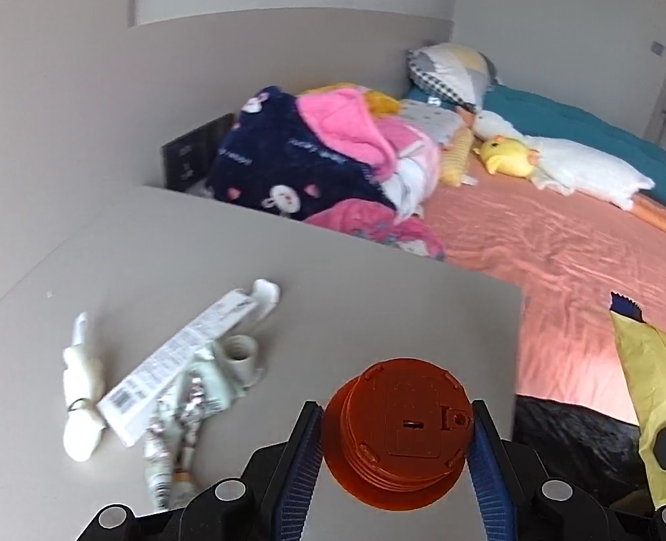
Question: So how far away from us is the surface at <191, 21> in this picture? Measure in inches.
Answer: Roughly 18.4 inches.

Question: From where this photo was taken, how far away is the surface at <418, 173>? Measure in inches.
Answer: It's about 33.0 inches away.

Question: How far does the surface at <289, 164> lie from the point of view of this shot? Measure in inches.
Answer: It's 22.1 inches away.

